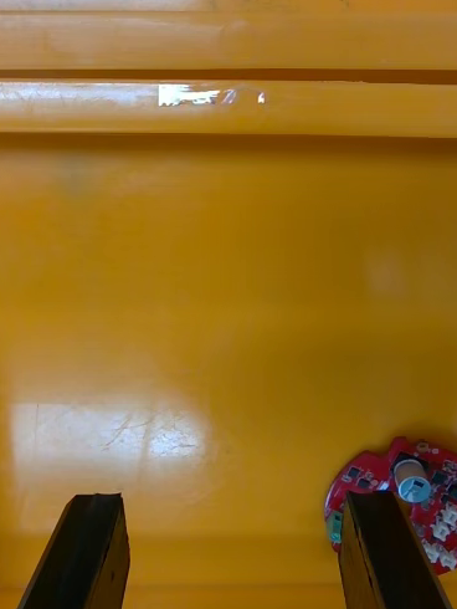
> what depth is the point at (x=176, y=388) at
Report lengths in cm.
The z-distance from the camera to the point at (x=176, y=388) is 25.3 cm.
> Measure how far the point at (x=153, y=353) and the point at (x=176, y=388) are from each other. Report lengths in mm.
The distance of the point at (x=153, y=353) from the point at (x=176, y=388) is about 23 mm.
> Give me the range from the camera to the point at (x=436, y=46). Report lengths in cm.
The depth of the point at (x=436, y=46) is 13.3 cm.
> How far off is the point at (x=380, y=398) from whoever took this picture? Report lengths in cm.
Seen from the camera, the point at (x=380, y=398) lies at a depth of 25.5 cm.
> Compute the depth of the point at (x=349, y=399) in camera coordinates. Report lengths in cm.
Looking through the camera, the point at (x=349, y=399) is about 25.5 cm away.
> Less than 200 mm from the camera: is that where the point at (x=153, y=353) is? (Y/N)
N
